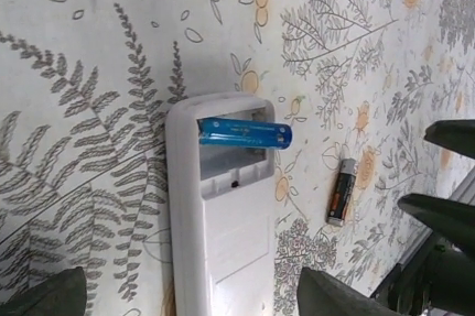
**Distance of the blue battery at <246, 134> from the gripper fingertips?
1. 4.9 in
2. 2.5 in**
2. 2.5 in

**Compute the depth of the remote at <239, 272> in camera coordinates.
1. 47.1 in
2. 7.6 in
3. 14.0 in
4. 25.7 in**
2. 7.6 in

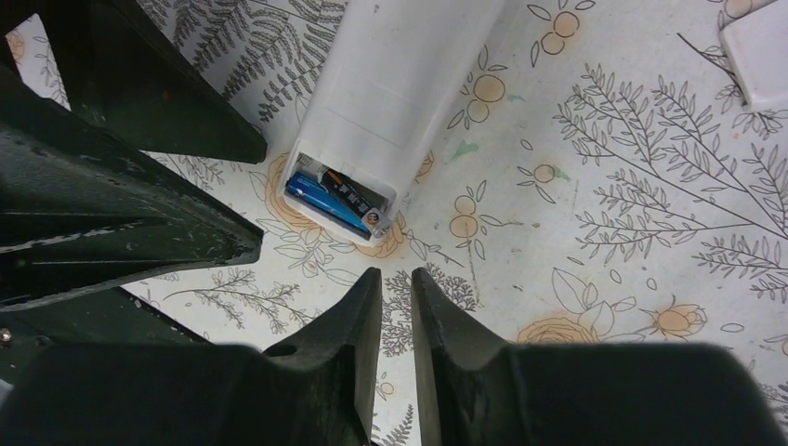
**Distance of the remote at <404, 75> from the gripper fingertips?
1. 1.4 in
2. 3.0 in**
2. 3.0 in

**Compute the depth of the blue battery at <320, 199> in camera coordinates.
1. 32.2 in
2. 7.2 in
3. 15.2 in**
2. 7.2 in

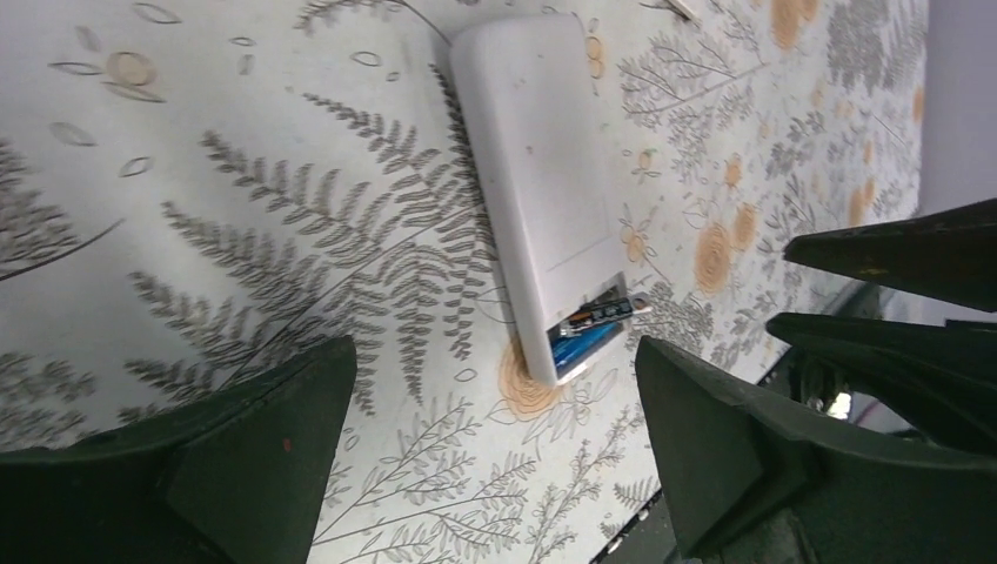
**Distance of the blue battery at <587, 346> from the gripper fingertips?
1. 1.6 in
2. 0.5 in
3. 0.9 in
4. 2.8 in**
4. 2.8 in

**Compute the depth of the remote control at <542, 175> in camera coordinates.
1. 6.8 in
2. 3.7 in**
1. 6.8 in

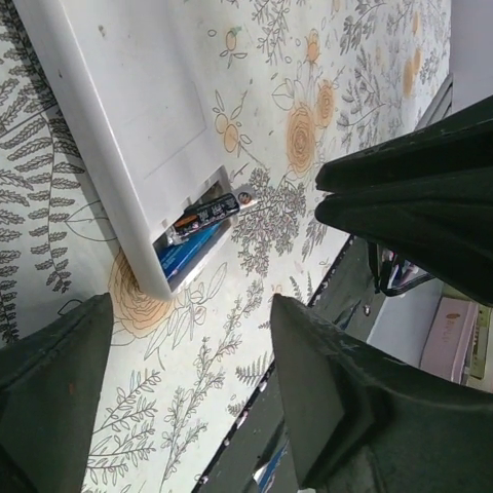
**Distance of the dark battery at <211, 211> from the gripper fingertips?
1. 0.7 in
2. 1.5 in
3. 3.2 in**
2. 1.5 in

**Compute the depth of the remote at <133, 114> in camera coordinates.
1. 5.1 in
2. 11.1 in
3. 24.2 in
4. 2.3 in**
1. 5.1 in

